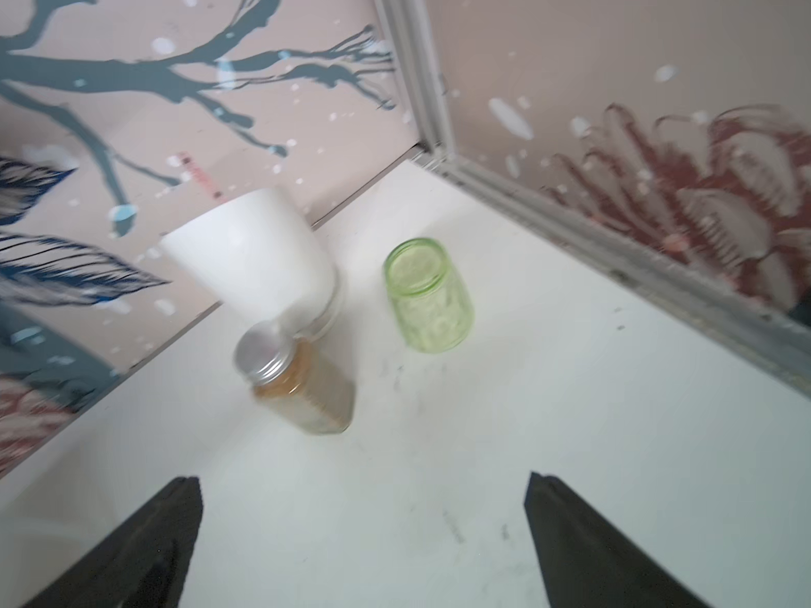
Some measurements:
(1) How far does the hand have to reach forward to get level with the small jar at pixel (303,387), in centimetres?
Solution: 14 centimetres
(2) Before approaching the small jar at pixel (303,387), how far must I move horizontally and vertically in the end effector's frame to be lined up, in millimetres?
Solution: Left: 44 millimetres, down: 82 millimetres
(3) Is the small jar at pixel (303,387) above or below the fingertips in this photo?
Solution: Above
